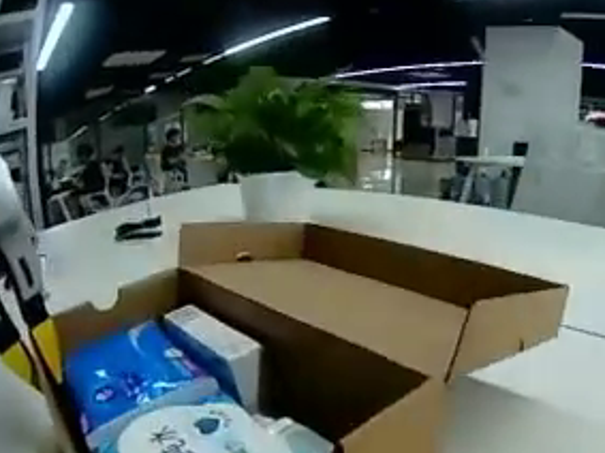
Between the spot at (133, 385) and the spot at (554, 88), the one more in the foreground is the spot at (133, 385).
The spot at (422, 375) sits 18.9cm from the camera.
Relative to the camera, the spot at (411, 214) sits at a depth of 100.4cm.
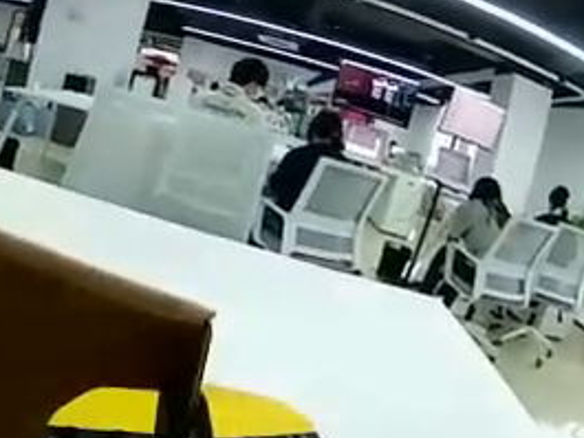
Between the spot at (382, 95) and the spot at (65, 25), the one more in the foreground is the spot at (382, 95).
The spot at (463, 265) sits 282.4cm from the camera.
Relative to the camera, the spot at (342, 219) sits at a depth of 248.8cm.
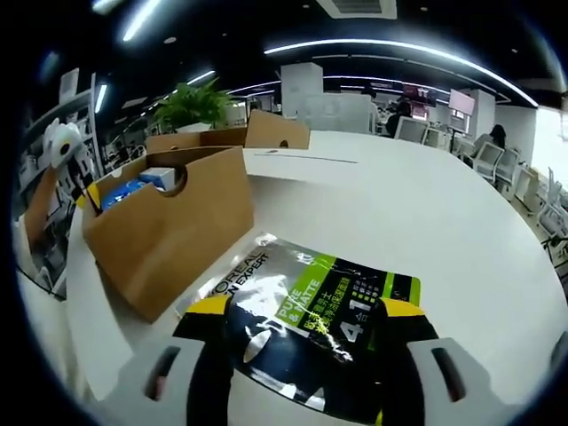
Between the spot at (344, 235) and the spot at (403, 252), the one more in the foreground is the spot at (403, 252).
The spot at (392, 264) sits 15.0cm from the camera.
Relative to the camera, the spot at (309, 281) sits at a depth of 14.1cm.
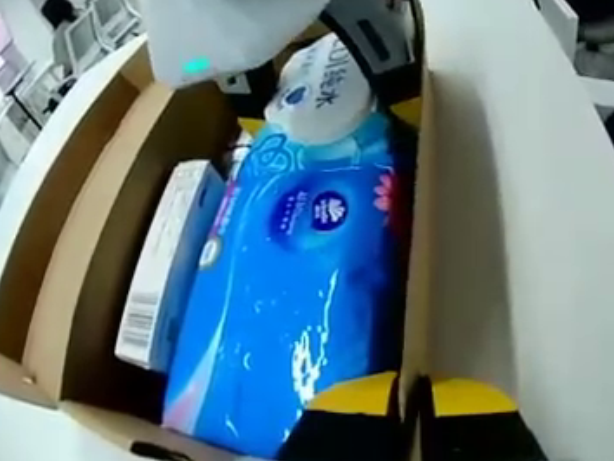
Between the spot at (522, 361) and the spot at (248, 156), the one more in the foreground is the spot at (522, 361).
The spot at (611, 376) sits 11.7cm from the camera.
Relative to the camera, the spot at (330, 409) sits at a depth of 8.3cm.
